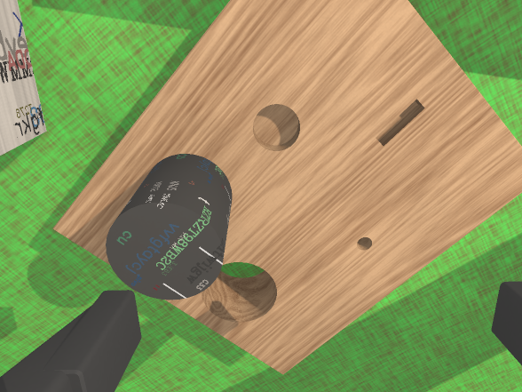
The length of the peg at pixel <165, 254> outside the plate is 4.7 cm.
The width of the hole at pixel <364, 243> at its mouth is 0.7 cm.
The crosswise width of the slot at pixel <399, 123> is 0.5 cm.
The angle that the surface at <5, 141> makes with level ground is 90 degrees.
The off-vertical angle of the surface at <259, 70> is 90 degrees.
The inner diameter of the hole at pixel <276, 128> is 2.0 cm.
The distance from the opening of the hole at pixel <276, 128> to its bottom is 0.8 cm.
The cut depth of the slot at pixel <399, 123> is 0.7 cm.
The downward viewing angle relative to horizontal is 65 degrees.
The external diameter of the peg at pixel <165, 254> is 3.8 cm.
